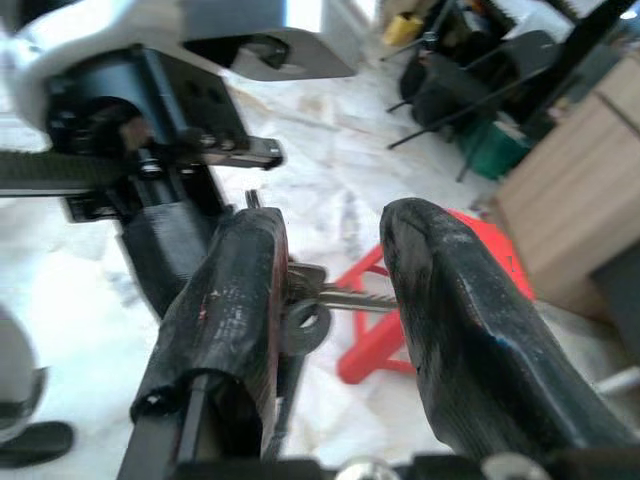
> Tell me the distance from the viewpoint to the surface at column 83, row 265.
94.9 cm from the camera.
> Is the surface at column 59, row 248 farther from the camera than the surface at column 135, row 67? Yes or no?
yes
> From the camera, how far is the surface at column 158, row 219?
Its depth is about 10.8 cm.
